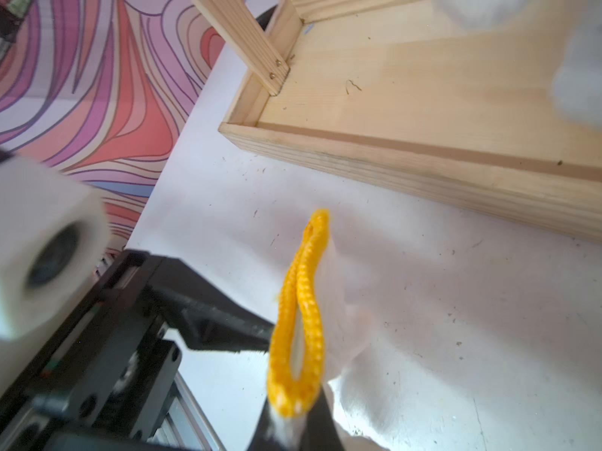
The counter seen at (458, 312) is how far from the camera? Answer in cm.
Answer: 20.7 cm
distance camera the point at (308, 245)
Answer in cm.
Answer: 9.4 cm
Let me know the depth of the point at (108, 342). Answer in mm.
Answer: 109 mm
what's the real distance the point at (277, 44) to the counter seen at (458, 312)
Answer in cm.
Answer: 41.3 cm
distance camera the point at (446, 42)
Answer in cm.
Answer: 27.7 cm
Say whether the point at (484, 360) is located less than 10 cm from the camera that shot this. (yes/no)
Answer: No
